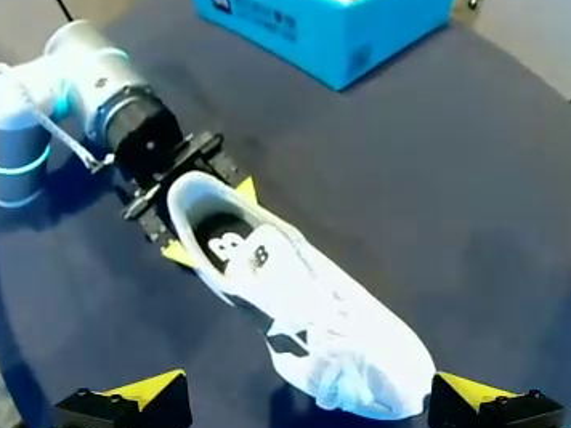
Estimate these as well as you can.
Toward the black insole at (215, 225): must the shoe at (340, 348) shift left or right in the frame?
left
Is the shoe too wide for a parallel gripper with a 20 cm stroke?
no
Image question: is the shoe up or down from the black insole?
down
